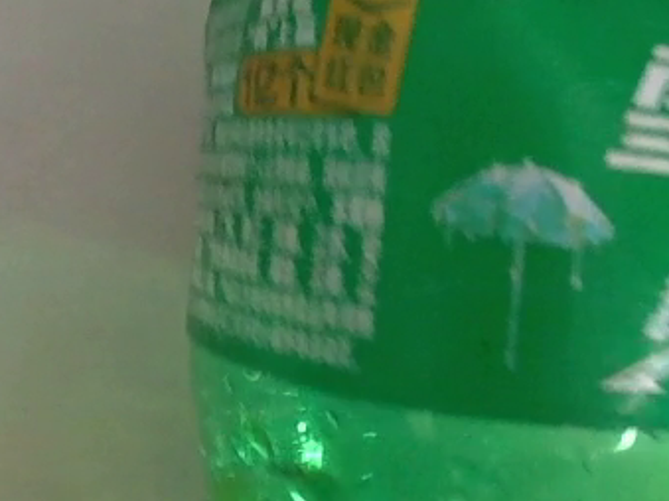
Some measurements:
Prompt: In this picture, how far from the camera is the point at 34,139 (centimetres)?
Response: About 10.1 cm.

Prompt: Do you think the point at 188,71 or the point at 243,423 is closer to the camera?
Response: The point at 243,423.

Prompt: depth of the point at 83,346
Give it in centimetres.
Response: About 10.6 cm.

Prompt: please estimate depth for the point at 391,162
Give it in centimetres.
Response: About 6.0 cm.

